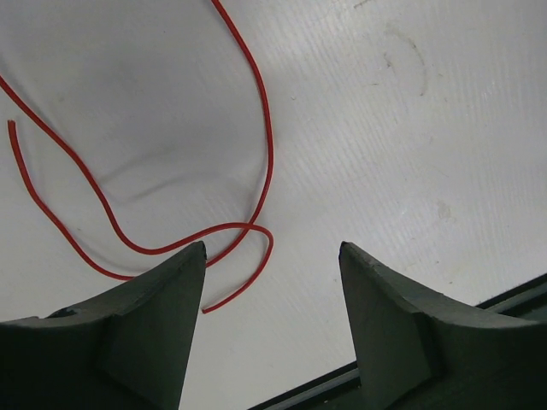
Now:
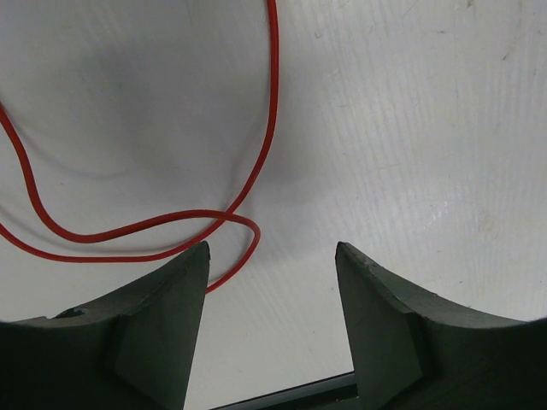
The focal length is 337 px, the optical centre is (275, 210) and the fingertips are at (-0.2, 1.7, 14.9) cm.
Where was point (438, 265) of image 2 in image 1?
[415, 250]
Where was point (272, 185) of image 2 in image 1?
[278, 201]
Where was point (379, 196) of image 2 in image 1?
[356, 200]
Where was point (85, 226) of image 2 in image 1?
[152, 241]
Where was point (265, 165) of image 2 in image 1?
[271, 184]
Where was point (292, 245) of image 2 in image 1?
[299, 247]
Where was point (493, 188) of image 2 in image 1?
[441, 183]
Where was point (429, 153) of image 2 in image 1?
[386, 164]
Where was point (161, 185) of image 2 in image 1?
[202, 206]
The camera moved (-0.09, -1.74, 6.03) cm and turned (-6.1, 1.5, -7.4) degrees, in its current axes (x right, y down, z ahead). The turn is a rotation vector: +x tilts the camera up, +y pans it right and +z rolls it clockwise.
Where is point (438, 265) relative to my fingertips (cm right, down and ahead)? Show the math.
In image 1: (415, 250)
Lens distortion: small
Without the rotation = (415, 250) rotated by (6.1, -1.5, 7.4) degrees = (400, 231)
Disparity in x = 400 − 438 = -38 px
Pixels from centre = 400 − 275 = 125 px
Depth = (focal length × move right − pixels from centre × move ahead) / disparity = (337 × (-0.09) − 125 × 6.03) / (-38) = (-30.33 − 753.75) / (-38) = -784.08 / (-38) = 20.6 cm
Right of the camera = (x − centre x) × depth / focal length = (438 − 275) × 20.6 / 337 = 10.0 cm
Down from the camera = (y − centre y) × depth / focal length = (265 − 210) × 20.6 / 337 = 3.4 cm
From the fingertips = (right, down, depth) − fingertips = (10.0, 3.4, 20.6) − (-0.2, 1.7, 14.9) = (10.2, 1.7, 5.7) cm
Is that point where the fingertips would close? no
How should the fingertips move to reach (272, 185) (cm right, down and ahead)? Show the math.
In image 1: (278, 201)
Lens distortion: small
Without the rotation = (278, 201) rotated by (6.1, -1.5, 7.4) degrees = (273, 165)
Disparity in y = 165 − 185 = -20 px
Pixels from centre = 165 − 210 = -45 px
Depth = (focal length × move down − pixels from centre × move ahead) / disparity = (337 × (-1.74) − (-45) × 6.03) / (-20) = (-586.38 − (-271.35)) / (-20) = -315.03 / (-20) = 15.8 cm
Right of the camera = (x − centre x) × depth / focal length = (272 − 275) × 15.8 / 337 = -0.1 cm
Down from the camera = (y − centre y) × depth / focal length = (185 − 210) × 15.8 / 337 = -1.2 cm
From the fingertips = (right, down, depth) − fingertips = (-0.1, -1.2, 15.8) − (-0.2, 1.7, 14.9) = (0.1, -2.9, 0.9) cm
Is that point where the fingertips would close? no
